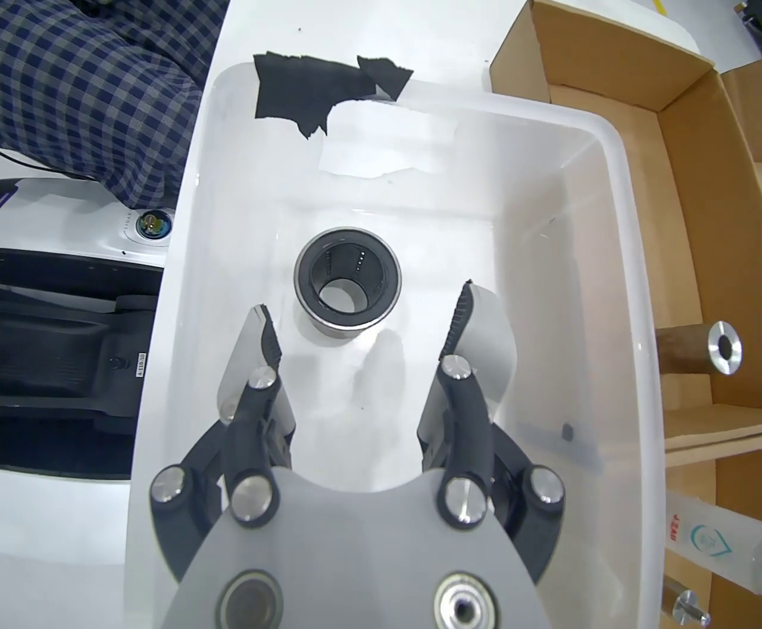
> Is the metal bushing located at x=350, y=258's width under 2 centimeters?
No
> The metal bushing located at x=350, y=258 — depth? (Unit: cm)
15.7 centimeters
